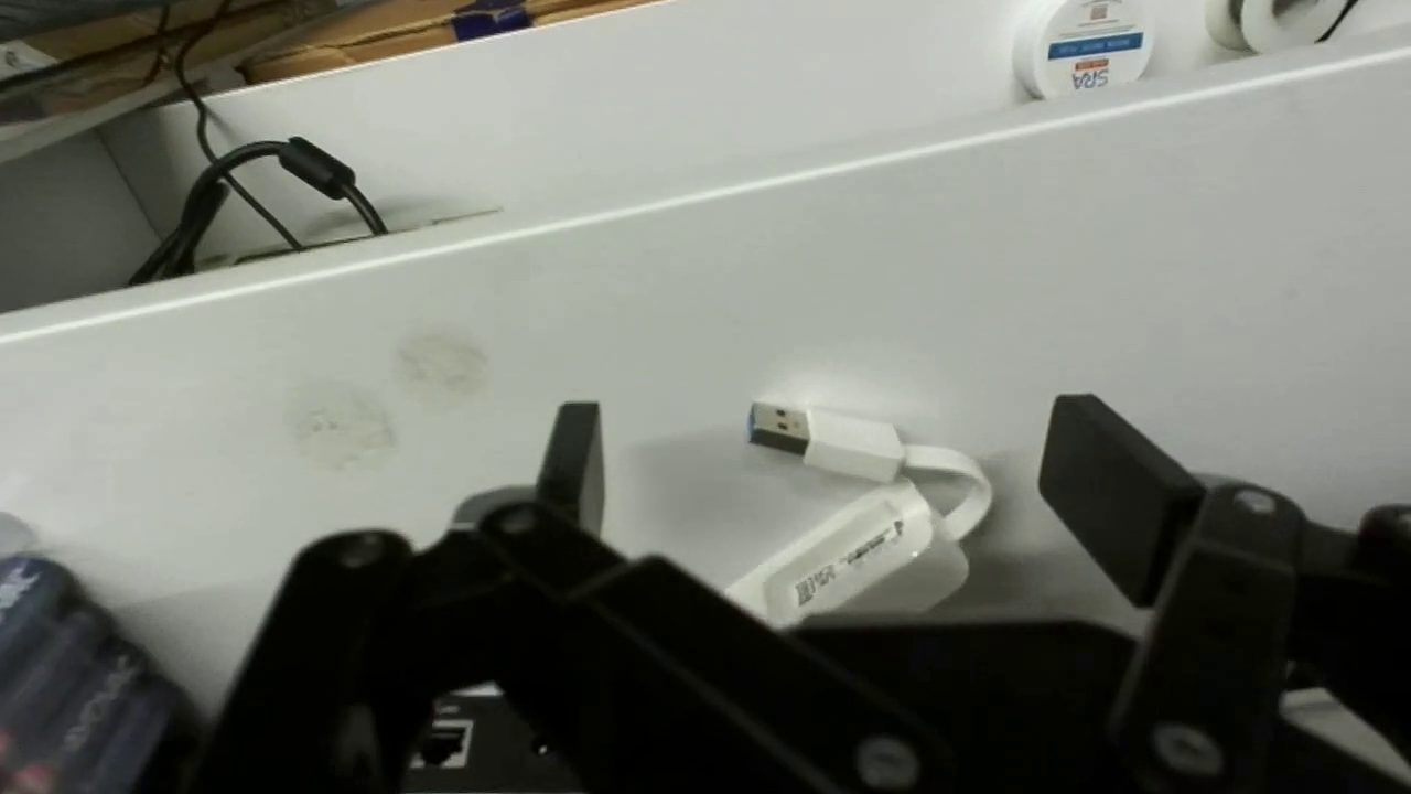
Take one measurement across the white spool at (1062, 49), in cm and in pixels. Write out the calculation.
Real size ≈ 7.1 cm
Edges: (1014, 49), (1151, 49)
Apparent size = 1151 − 1014 = 137 px
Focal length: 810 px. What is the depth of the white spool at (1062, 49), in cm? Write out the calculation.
Depth = focal length × real size / apparent size = 810 × 7.1 / 137 = 42.0 cm
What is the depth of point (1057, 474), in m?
0.16
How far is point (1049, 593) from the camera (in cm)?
20.3
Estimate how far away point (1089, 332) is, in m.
0.17
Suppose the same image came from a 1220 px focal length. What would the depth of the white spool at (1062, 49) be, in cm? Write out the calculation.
Depth = focal length × real size / apparent size = 1220 × 7.1 / 137 = 63.2 cm
